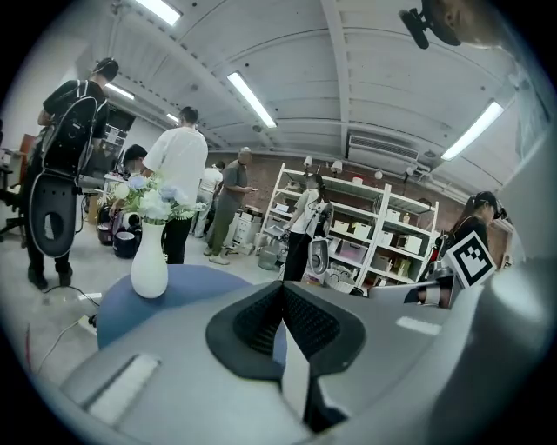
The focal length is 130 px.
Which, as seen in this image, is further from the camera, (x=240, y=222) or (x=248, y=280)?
(x=240, y=222)

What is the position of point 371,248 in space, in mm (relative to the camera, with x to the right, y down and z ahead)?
(1407, 441, 1767)

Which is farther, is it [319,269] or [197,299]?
[319,269]

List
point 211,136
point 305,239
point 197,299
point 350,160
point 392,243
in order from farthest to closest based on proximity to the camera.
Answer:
point 211,136, point 350,160, point 392,243, point 305,239, point 197,299

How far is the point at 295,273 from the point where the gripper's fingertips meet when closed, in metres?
1.598

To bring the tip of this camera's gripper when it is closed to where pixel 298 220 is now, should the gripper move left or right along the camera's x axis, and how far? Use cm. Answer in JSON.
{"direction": "right", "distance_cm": 20.7}

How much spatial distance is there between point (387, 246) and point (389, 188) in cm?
94.6

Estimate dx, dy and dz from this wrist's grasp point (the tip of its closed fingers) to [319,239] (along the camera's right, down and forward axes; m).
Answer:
(0.458, 0.179, 1.383)

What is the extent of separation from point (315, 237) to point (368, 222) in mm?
1549

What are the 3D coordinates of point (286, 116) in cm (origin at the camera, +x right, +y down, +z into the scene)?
(12.6, -201.1, 213.8)

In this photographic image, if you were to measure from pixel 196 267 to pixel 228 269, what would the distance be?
1353mm

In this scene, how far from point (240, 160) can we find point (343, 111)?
1.637 meters

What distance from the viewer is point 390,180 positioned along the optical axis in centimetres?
218.1

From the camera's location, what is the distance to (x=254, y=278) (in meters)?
1.690

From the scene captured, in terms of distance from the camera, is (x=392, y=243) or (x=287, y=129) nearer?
(x=392, y=243)

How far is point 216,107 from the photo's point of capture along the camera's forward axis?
2185mm

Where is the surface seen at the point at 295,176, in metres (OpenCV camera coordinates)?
(0.320, -0.905, 2.663)

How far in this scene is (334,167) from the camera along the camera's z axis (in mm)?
2107

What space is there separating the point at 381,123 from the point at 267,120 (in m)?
1.882

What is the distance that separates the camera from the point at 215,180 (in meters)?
2.232

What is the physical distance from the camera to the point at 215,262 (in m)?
1.694

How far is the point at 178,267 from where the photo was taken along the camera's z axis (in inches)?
15.86

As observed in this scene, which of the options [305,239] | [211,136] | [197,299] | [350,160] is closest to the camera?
[197,299]

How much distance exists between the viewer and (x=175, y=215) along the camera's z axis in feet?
0.833

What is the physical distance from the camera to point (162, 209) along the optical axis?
0.210m

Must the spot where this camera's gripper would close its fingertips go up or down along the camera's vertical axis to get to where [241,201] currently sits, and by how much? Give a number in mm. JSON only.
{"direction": "up", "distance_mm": 317}

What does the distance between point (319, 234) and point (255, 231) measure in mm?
1715
